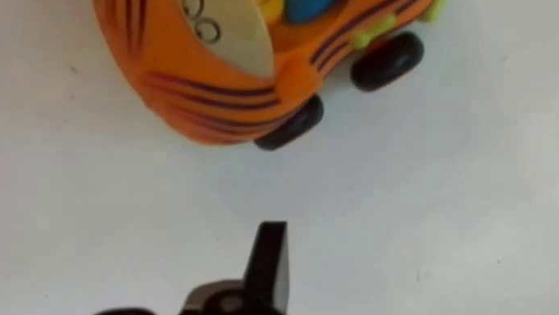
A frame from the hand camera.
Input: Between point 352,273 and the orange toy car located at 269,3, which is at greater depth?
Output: point 352,273
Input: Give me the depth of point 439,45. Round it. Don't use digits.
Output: nine inches
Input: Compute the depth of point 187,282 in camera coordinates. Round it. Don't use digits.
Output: ten inches
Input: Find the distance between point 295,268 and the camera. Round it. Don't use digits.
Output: ten inches
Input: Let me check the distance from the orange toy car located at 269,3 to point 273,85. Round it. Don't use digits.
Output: one inch
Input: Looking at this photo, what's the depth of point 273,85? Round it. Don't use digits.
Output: seven inches
